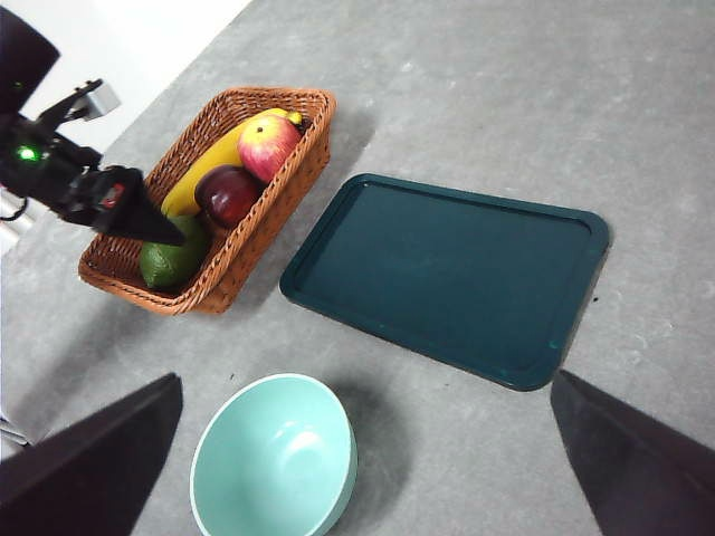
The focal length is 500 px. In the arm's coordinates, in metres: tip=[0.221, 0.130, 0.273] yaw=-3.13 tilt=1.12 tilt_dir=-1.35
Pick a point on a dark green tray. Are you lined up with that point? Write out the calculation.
Dark green tray: pixel (448, 278)
Going straight down, the gripper lands: below the picture
Error right in the picture ≈ -0.021 m
Error up in the picture ≈ 0.216 m
Picture right, in the arm's axes = (cos(yaw), sin(yaw)) = (cos(-3.13), sin(-3.13)) = (-1.000, -0.012)
Picture up, in the arm's axes = (-sin(yaw), cos(yaw)) = (0.012, -1.000)
Move = error right × picture right + error up × picture up = -0.021 × (-1.000, -0.012) + 0.216 × (0.012, -1.000) = (0.024, -0.216) m
Goal = tip + move = (0.221, 0.130) + (0.024, -0.216) = (0.245, -0.086) m
Distance to move = √(0.024² + (-0.216)²) = 0.217 m
Lined up (within 0.02 m)? 0.217 ≥ 0.02, so no
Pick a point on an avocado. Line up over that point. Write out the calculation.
Avocado: pixel (168, 261)
Going straight down, the gripper lands: below the picture
Error right in the picture ≈ -0.283 m
Error up in the picture ≈ 0.266 m
Picture right, in the arm's axes = (cos(yaw), sin(yaw)) = (cos(-3.13), sin(-3.13)) = (-1.000, -0.012)
Picture up, in the arm's axes = (-sin(yaw), cos(yaw)) = (0.012, -1.000)
Move = error right × picture right + error up × picture up = -0.283 × (-1.000, -0.012) + 0.266 × (0.012, -1.000) = (0.286, -0.263) m
Goal = tip + move = (0.221, 0.130) + (0.286, -0.263) = (0.507, -0.133) m
Distance to move = √(0.286² + (-0.263)²) = 0.389 m
Already lined up (within 0.02 m)? 0.389 ≥ 0.02, so no
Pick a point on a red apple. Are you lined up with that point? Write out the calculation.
Red apple: pixel (268, 144)
Going straight down, the gripper lands: below the picture
Error right in the picture ≈ -0.175 m
Error up in the picture ≈ 0.376 m
Picture right, in the arm's axes = (cos(yaw), sin(yaw)) = (cos(-3.13), sin(-3.13)) = (-1.000, -0.012)
Picture up, in the arm's axes = (-sin(yaw), cos(yaw)) = (0.012, -1.000)
Move = error right × picture right + error up × picture up = -0.175 × (-1.000, -0.012) + 0.376 × (0.012, -1.000) = (0.180, -0.374) m
Goal = tip + move = (0.221, 0.130) + (0.180, -0.374) = (0.401, -0.244) m
Distance to move = √(0.180² + (-0.374)²) = 0.415 m
Lined up (within 0.02 m)? 0.415 ≥ 0.02, so no
